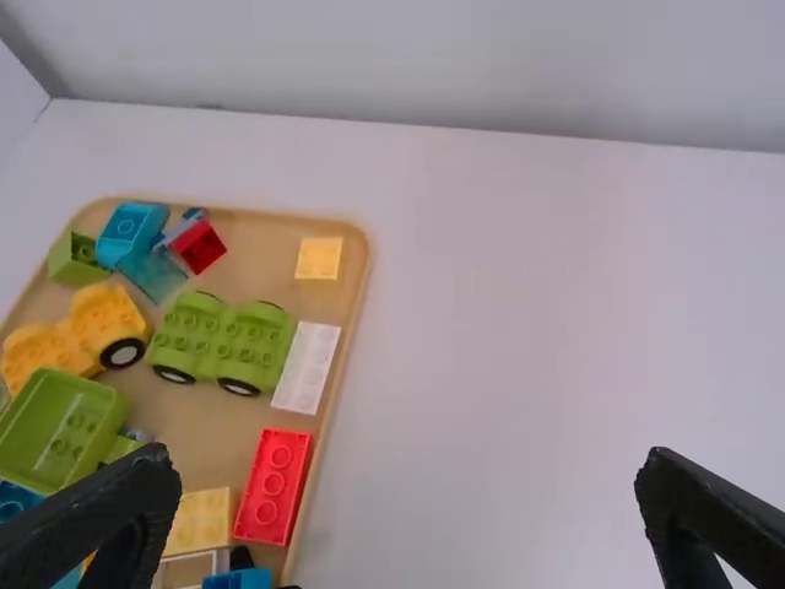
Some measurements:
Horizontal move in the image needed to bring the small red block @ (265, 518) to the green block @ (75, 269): left.
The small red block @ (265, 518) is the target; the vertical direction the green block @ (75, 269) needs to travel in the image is down.
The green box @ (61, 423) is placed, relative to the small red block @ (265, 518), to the left in this shot.
